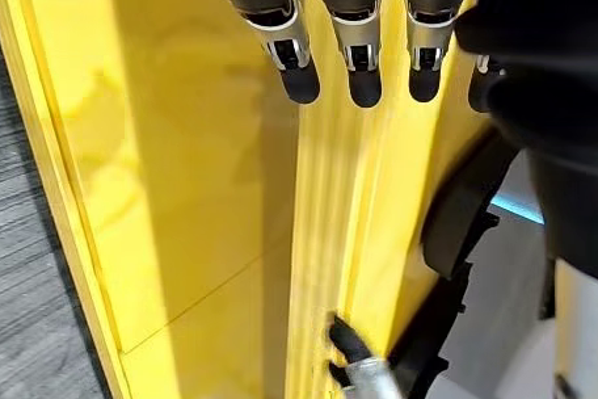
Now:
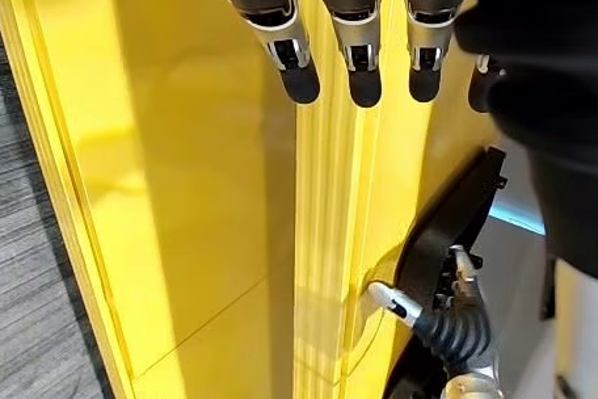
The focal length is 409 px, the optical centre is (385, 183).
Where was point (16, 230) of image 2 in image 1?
[3, 199]
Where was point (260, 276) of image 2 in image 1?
[254, 256]
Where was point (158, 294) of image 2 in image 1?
[149, 272]
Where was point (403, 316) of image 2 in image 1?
moved
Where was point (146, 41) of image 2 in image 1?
[142, 8]
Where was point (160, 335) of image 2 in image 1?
[151, 312]
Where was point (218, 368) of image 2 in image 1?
[209, 345]
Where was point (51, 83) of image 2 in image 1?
[40, 50]
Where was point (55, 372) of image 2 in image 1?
[43, 343]
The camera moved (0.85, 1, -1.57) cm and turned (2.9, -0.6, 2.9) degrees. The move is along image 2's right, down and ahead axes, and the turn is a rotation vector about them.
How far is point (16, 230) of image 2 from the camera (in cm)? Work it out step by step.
Match in image 1: (3, 199)
Lens distortion: small
With the camera's turn undone = (3, 199) rotated by (-2.9, 0.6, -2.9) degrees = (11, 239)
Parallax in y = 239 - 230 = 9 px, too small to triangulate
Estimated depth ≈ 54.4 cm
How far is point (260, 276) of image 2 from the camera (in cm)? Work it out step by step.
Match in image 1: (254, 256)
Lens distortion: small
With the camera's turn undone = (254, 256) rotated by (-2.9, 0.6, -2.9) degrees = (262, 284)
Parallax in y = 284 - 276 = 8 px, too small to triangulate
Estimated depth ≈ 75.2 cm
